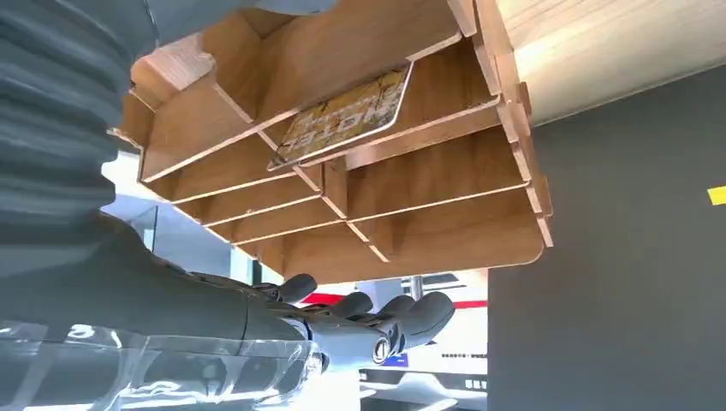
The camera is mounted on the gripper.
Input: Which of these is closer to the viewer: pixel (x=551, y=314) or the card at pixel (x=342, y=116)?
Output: card at pixel (x=342, y=116)
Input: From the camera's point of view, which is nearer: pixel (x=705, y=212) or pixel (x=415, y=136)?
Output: pixel (x=415, y=136)
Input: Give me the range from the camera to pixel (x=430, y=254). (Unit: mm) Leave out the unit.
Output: 239
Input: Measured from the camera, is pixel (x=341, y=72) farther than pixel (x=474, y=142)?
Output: No
